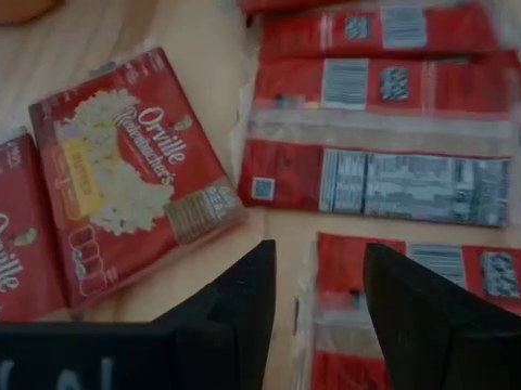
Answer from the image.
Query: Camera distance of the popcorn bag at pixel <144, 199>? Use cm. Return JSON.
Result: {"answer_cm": 20.9}
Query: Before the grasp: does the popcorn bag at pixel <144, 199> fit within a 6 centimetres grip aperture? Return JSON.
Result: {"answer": false}
